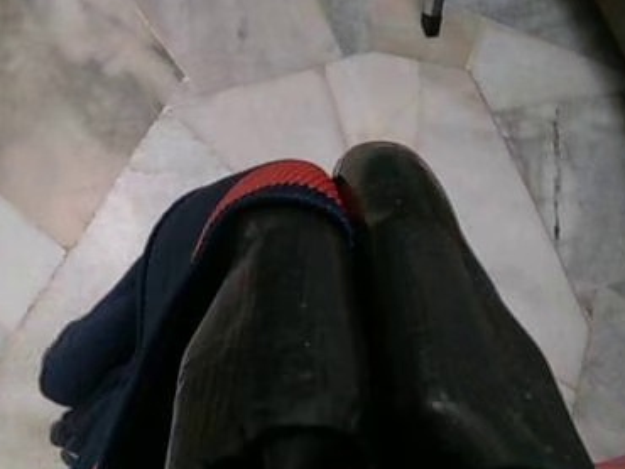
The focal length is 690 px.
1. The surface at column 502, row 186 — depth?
The range from the camera to the surface at column 502, row 186 is 0.98m.
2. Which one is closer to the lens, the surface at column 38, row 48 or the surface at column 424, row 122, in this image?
Weighing the surface at column 38, row 48 against the surface at column 424, row 122 for camera distance, the nearer is the surface at column 38, row 48.
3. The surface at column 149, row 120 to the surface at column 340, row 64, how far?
distance from the surface at column 149, row 120 to the surface at column 340, row 64 is roughly 0.29m
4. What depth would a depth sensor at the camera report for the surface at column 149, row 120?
The picture puts the surface at column 149, row 120 at a depth of 0.86m.
